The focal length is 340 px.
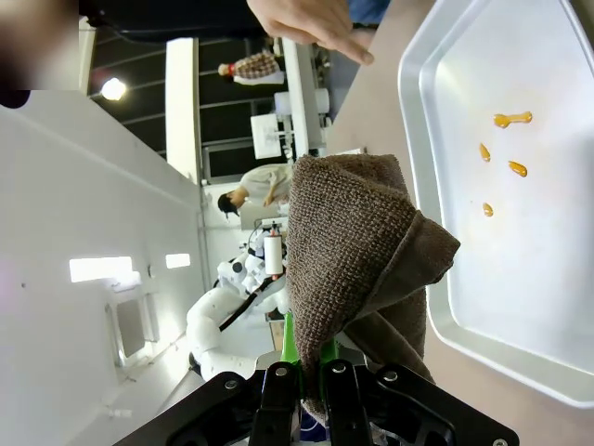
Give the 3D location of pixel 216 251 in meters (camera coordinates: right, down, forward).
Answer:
(-1.455, 0.375, 6.000)

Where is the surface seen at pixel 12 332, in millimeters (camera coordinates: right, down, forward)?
(-1578, 562, 1333)

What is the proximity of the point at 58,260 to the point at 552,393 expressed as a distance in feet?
8.336

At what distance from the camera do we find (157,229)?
3.982m

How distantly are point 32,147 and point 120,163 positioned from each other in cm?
138.9

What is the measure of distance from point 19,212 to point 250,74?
4.004m

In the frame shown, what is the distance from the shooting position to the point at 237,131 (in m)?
6.049

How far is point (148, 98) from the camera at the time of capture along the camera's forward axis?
548.0 cm

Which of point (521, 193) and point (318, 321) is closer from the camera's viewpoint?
point (318, 321)

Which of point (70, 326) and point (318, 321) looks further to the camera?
point (70, 326)

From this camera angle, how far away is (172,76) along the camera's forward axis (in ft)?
18.431

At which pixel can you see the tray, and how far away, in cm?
(538, 261), 22.8 cm

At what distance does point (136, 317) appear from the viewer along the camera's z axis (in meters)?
2.999

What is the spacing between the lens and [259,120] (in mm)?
5313

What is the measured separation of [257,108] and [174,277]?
352.8cm

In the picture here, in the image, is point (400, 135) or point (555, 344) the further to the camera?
point (400, 135)

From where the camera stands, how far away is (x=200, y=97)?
19.697 feet

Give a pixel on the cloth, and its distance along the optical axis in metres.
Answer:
(357, 252), 0.106 metres

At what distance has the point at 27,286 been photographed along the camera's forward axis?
1.556 metres
